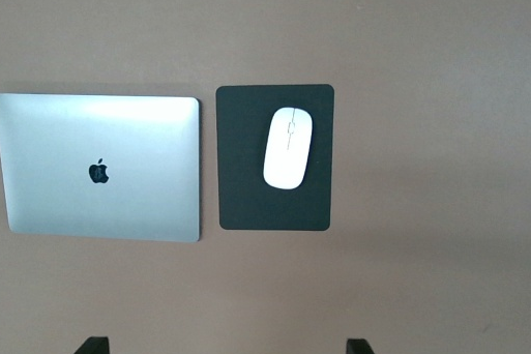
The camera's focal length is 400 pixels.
[request] The white mouse located at <289, 136> width (cm)? Answer in a sentence.
[reply] I'd put it at 5.7 cm.
[request] Width of the silver laptop please. (in cm) Answer in a sentence.
[reply] I'd estimate 21.1 cm.
[request] Give the 3D distance separating the silver laptop located at <96, 166> and the white mouse located at <289, 136>. (in cm) Tell me briefly.
[reply] Best guess: 28.6 cm.
[request] Estimate the actual length of the white mouse located at <289, 136>. (in cm) Tell me briefly.
[reply] Around 11.1 cm, longest side.
[request] Give me the longest visible dimension of the silver laptop. (in cm) Tell me briefly.
[reply] Approximately 30.4 cm.
